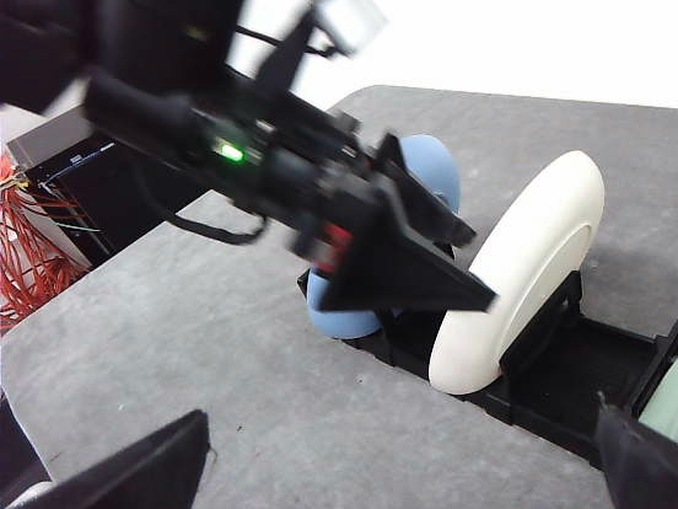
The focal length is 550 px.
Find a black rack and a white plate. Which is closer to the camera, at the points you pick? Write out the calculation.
Black rack: at (569, 362), depth ≈ 46.1 cm
White plate: at (538, 242), depth ≈ 33.9 cm
Comparison: 33.9 < 46.1
Closer: white plate
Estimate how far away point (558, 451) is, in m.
0.41
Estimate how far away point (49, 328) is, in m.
0.76
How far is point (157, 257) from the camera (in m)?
0.82
